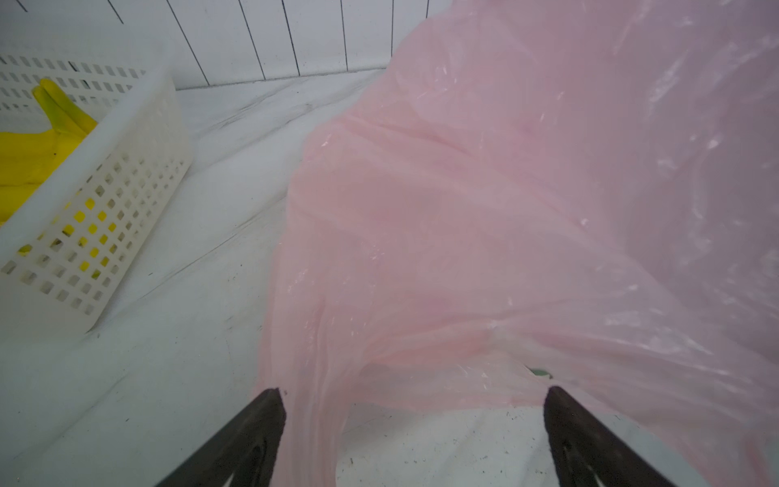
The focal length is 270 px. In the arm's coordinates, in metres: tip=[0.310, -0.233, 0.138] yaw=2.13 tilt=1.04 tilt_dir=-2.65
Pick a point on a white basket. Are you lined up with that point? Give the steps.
White basket: at (115, 78)
Going straight down, the gripper lands at: (384, 415)
Gap right in the picture ≈ -0.282 m
Gap up in the picture ≈ 0.272 m
Picture right, in the arm's axes = (cos(yaw), sin(yaw)) = (cos(2.13), sin(2.13)) = (-0.531, 0.848)
Picture up, in the arm's axes = (-sin(yaw), cos(yaw)) = (-0.848, -0.531)
Move = gap right × picture right + gap up × picture up = -0.282 × (-0.531, 0.848) + 0.272 × (-0.848, -0.531) = (-0.081, -0.384) m
New position = tip + move = (0.310, -0.233) + (-0.081, -0.384) = (0.229, -0.617) m
Length of the move = √((-0.081)² + (-0.384)²) = 0.392 m
Lined up (within 0.02 m)? 0.392 ≥ 0.02, so no
